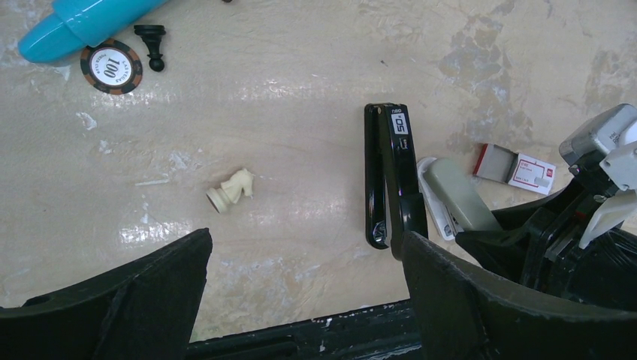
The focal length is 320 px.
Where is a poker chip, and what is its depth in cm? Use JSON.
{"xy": [109, 61], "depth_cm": 23.9}
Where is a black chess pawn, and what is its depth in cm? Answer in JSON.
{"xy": [151, 33], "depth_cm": 23.4}
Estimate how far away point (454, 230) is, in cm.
34.6
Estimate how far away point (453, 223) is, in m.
0.343
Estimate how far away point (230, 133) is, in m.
0.280
